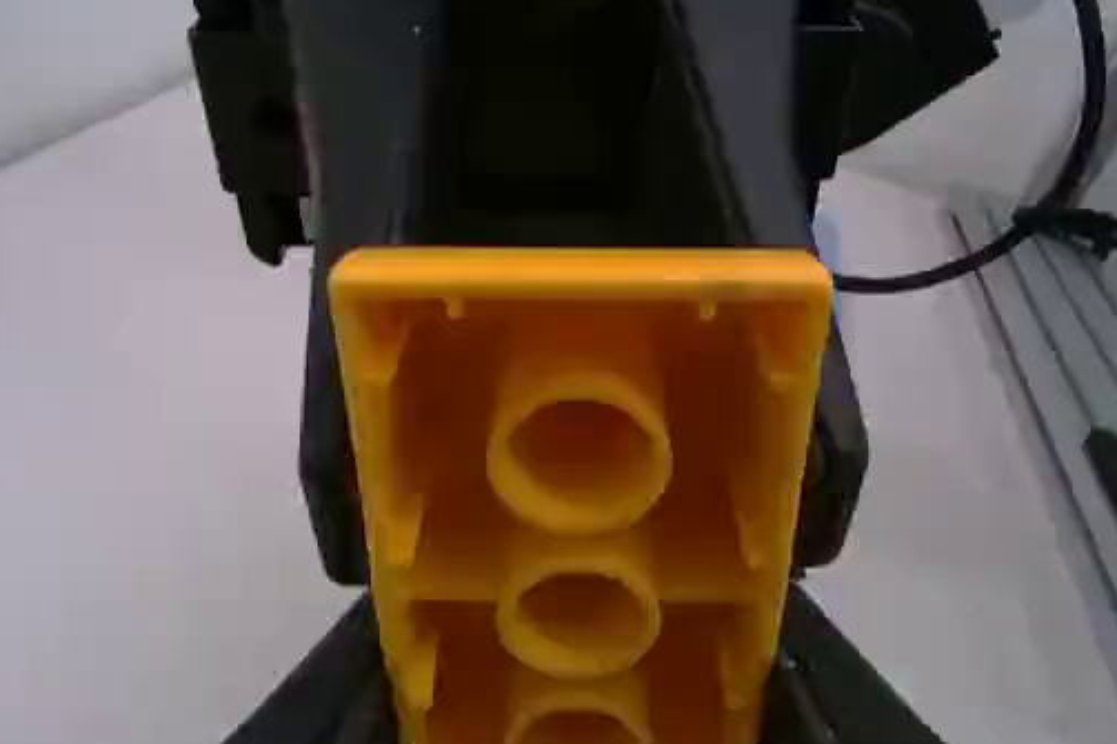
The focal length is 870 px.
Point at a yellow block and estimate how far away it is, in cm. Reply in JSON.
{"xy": [580, 423], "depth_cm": 7.0}
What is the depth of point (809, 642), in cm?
7.1
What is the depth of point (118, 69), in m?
0.64
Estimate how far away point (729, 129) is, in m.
0.08
